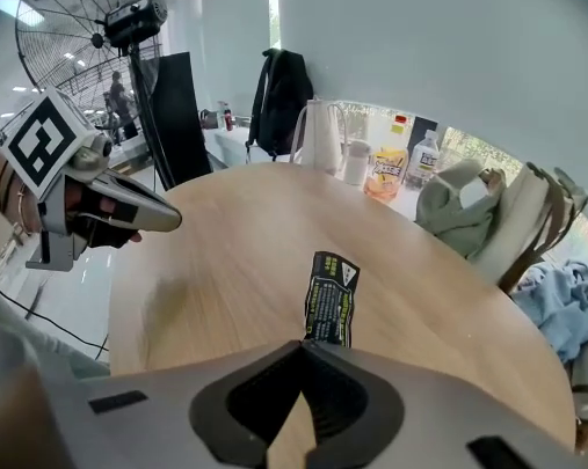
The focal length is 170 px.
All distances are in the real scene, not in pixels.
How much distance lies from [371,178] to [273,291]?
0.405m

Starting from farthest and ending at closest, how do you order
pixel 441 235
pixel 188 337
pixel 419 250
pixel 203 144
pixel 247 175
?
pixel 203 144 → pixel 247 175 → pixel 441 235 → pixel 419 250 → pixel 188 337

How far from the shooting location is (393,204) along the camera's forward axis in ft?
1.450

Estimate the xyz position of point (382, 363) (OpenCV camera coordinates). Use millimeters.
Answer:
(42, 61, 65)

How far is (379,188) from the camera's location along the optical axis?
439 mm

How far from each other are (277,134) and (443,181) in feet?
2.068

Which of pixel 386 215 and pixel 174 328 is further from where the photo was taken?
pixel 386 215

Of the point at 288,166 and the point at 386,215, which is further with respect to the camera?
the point at 288,166

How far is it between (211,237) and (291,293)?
16.3 cm

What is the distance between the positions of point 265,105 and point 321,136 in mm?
433

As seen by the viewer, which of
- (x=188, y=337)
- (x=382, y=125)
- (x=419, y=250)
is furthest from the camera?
(x=382, y=125)

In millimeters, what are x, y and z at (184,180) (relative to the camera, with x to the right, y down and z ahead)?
(-792, -413, 1171)

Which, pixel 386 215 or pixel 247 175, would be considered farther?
pixel 247 175

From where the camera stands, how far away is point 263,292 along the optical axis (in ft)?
0.632

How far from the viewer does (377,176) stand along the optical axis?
1.406ft

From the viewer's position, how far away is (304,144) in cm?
49.9

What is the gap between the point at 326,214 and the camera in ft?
1.002

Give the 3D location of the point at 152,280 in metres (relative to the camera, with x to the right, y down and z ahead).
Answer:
(-0.200, 0.059, 0.205)

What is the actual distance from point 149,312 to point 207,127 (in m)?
1.911

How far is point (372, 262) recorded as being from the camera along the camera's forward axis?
222 mm

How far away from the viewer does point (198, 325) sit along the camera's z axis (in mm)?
161

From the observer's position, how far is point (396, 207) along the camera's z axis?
16.89 inches

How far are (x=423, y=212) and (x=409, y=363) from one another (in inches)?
11.81
